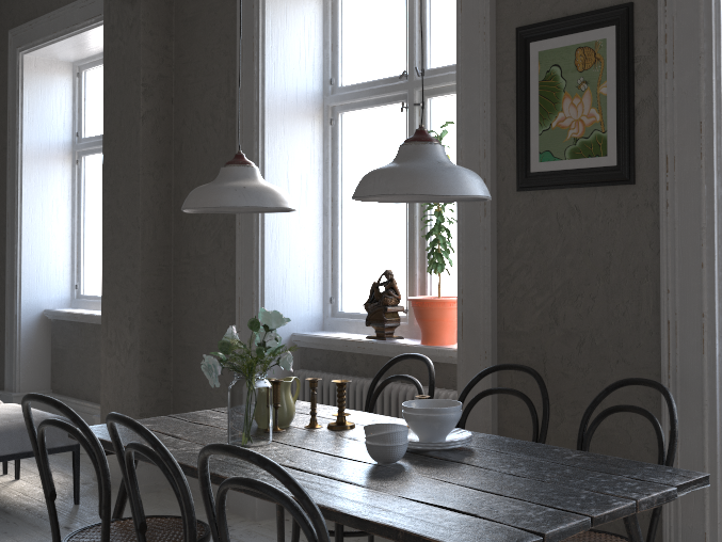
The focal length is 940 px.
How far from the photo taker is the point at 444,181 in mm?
2382

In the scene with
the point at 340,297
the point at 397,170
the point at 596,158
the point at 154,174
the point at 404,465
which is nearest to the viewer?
the point at 397,170

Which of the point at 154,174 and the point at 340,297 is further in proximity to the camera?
the point at 154,174

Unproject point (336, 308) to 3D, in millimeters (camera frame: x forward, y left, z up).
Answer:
(4983, 124, -196)

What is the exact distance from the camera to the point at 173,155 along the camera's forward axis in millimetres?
5469

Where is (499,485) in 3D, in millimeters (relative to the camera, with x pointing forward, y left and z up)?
(2366, -347, -537)

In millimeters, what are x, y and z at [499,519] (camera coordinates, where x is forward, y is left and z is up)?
(2077, -304, -543)

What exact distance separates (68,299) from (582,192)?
509 cm

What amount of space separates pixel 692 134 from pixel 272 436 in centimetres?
165

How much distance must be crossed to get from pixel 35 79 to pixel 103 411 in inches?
111

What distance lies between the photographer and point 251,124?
4.81m

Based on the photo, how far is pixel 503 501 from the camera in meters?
2.21

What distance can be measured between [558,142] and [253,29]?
2055mm

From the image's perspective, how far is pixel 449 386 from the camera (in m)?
4.10

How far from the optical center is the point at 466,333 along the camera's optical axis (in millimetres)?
3676

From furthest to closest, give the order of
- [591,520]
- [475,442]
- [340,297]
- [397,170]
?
[340,297] → [475,442] → [397,170] → [591,520]

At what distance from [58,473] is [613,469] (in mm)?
4287

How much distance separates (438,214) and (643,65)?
1.30 meters

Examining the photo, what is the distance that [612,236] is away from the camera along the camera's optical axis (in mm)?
3172

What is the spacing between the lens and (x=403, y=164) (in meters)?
2.45

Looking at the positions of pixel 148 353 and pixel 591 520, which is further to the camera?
pixel 148 353

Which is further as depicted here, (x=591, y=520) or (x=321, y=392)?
(x=321, y=392)

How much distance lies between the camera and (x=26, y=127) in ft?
23.5
